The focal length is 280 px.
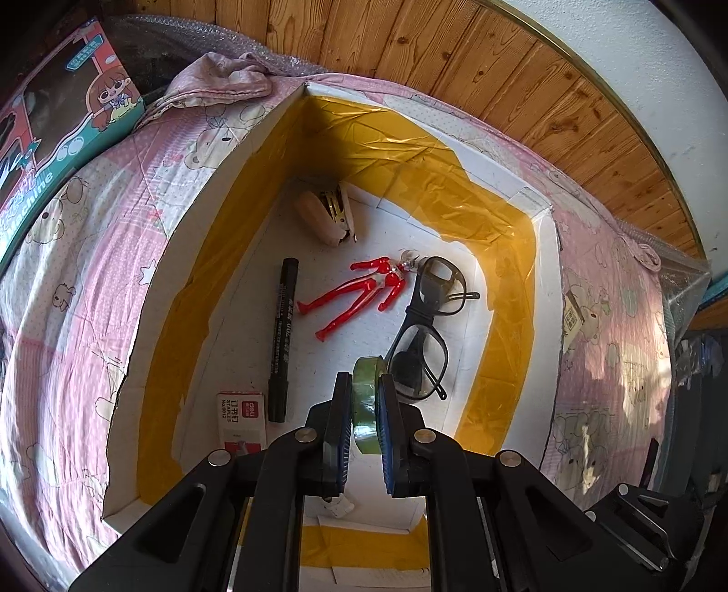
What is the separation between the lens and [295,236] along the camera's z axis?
24.3 cm

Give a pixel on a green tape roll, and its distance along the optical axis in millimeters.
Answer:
(366, 401), 111 millimeters

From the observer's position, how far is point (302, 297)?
0.234 metres

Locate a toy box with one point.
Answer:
(55,137)

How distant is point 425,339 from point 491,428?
0.341 feet

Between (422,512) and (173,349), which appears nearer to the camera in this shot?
(173,349)

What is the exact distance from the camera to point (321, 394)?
0.220 metres

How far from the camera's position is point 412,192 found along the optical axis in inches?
9.60

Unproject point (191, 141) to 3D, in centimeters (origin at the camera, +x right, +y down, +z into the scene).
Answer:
(-20.8, -20.2, 24.5)

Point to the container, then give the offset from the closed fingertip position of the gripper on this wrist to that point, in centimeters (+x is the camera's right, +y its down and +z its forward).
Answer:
(544, 283), offset (13.8, -5.4, 5.0)

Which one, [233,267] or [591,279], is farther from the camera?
[591,279]

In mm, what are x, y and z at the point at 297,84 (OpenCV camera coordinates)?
(-99, -335, 309)

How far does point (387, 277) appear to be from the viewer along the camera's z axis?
0.806 ft

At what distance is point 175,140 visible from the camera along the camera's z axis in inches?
9.36

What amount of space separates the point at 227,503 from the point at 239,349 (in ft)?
0.555

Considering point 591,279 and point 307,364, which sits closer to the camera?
point 307,364

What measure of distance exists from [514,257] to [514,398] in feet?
0.425

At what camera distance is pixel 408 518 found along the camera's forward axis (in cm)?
20.6

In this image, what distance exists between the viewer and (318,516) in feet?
0.624

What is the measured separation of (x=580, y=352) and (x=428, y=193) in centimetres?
31.8
